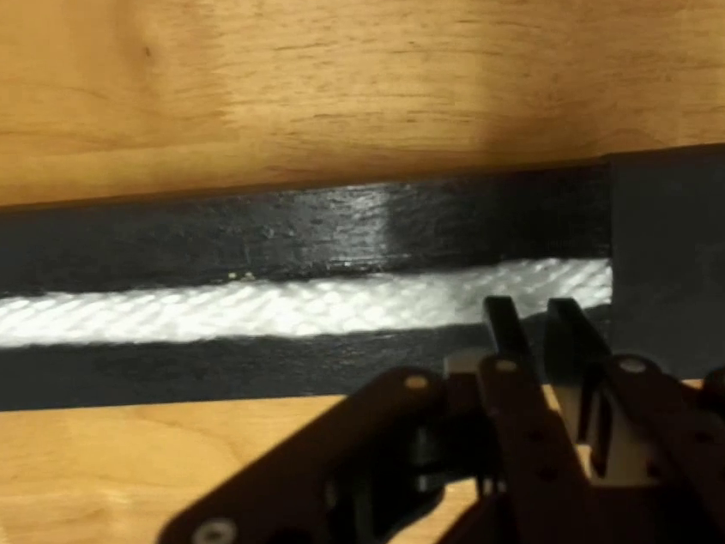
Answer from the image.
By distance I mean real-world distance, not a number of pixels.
(1) What distance is there between the spot at pixel (106,188) and the spot at pixel (678,247)?
Solution: 0.207 m.
(2) Which of these two is further from the camera: the spot at pixel (106,188), the spot at pixel (678,247)?
Solution: The spot at pixel (106,188).
(3) What distance is the spot at pixel (207,226) from the camera at?
Solution: 0.194 m.
(4) Not the pixel distance, the real one: how far is the spot at pixel (70,463) from the spot at pixel (598,309)?
Solution: 0.252 m.
